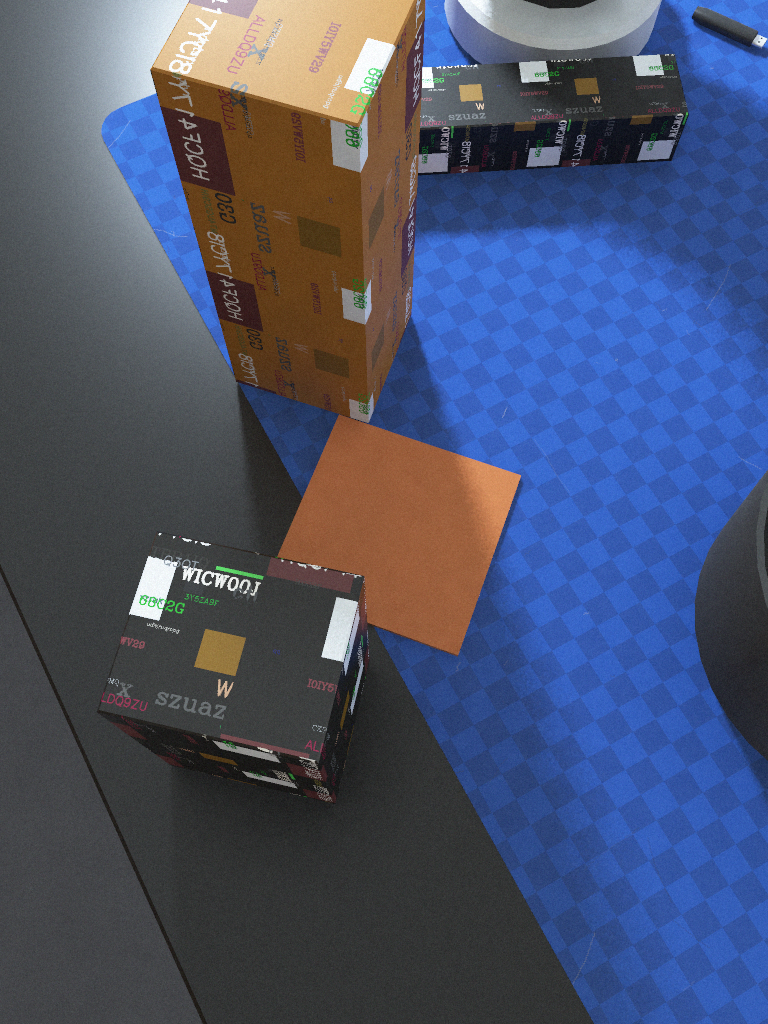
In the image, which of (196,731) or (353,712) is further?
(353,712)

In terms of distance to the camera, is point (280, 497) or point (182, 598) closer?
point (182, 598)

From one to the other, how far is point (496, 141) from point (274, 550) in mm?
261

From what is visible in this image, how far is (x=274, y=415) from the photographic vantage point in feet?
1.74

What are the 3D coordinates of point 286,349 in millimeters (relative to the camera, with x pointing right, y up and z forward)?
(-46, 77, 484)

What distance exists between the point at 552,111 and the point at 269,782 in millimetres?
383

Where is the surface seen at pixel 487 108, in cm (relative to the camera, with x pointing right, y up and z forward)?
(5.7, 22.1, 55.6)

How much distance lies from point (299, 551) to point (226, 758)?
5.38 inches

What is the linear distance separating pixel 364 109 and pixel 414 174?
0.364ft

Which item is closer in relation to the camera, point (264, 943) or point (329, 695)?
point (329, 695)

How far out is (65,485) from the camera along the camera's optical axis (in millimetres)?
515

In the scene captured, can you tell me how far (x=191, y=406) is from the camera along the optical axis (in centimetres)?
53.1

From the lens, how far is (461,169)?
0.58 meters

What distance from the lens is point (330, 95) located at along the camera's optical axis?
33.3 cm

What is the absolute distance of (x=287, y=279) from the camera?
16.82 inches

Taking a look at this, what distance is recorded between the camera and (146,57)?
0.62m

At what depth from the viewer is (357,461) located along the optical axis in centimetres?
51.6
